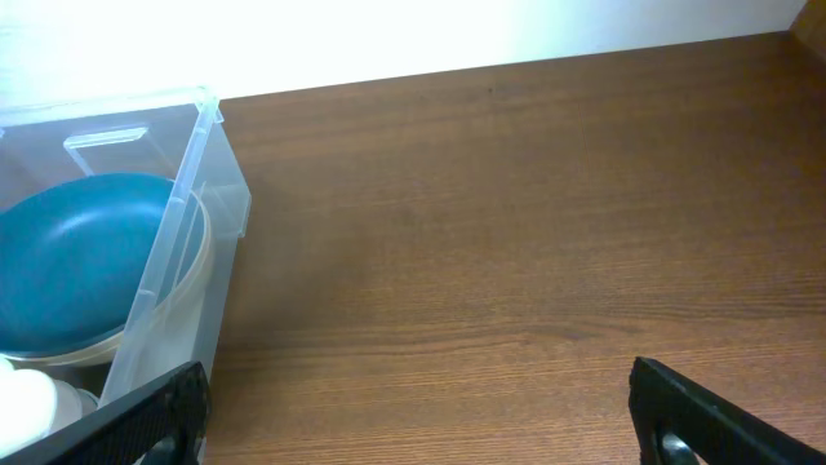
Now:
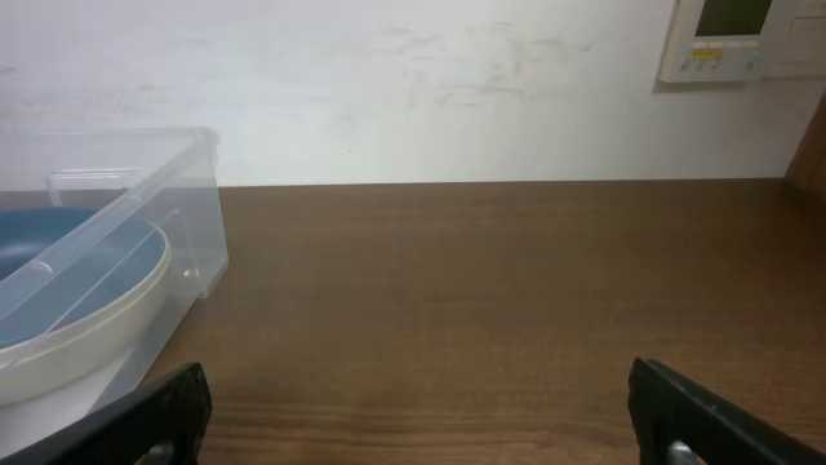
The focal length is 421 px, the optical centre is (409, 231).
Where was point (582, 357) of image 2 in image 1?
[559, 266]
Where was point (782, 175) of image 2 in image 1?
[787, 27]
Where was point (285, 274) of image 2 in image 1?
[305, 204]
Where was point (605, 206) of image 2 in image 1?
[598, 90]
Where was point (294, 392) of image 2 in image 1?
[337, 316]
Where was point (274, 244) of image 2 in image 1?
[286, 170]
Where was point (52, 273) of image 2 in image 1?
[150, 294]
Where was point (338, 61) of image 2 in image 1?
out of view
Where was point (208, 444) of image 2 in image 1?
[285, 363]
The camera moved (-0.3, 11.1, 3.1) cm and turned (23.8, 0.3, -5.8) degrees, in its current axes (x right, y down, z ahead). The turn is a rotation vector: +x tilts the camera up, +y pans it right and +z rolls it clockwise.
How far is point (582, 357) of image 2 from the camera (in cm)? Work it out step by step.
Match in image 1: (559, 266)
Lens distortion: small
Corrected for the turn = (559, 266) rotated by (-23.8, -0.3, 5.8) degrees = (563, 478)
Disparity in y = 478 - 357 = 121 px
Pixels from centre = 478 - 231 = 247 px
Depth = (focal length * move down - pixels from centre * move ahead) / disparity = (421 * 11.1 - 247 * 3.1) / 121 = (4673.1 - 765.7) / 121 = 3907.4 / 121 = 32.3 cm
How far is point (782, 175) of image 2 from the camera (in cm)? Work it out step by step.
Match in image 1: (787, 27)
Lens distortion: small
Corrected for the turn = (787, 27) rotated by (-23.8, -0.3, 5.8) degrees = (760, 250)
Disparity in y = 250 - 175 = 75 px
Pixels from centre = 250 - 231 = 19 px
Depth = (focal length * move down - pixels from centre * move ahead) / disparity = (421 * 11.1 - 19 * 3.1) / 75 = (4673.1 - 58.9) / 75 = 4614.2 / 75 = 61.5 cm
